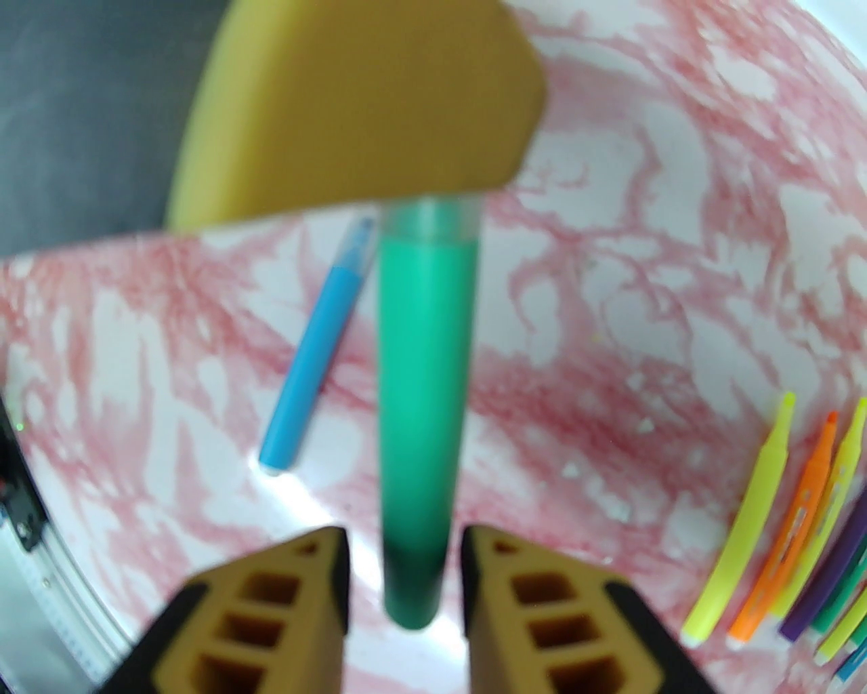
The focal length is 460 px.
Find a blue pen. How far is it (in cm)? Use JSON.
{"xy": [341, 287], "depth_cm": 19.0}
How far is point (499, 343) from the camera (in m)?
0.183
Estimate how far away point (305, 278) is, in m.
0.207
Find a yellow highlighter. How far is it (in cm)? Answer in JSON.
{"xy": [756, 504], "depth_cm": 13.5}
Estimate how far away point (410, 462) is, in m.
0.077
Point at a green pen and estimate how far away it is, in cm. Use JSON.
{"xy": [429, 247], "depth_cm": 6.3}
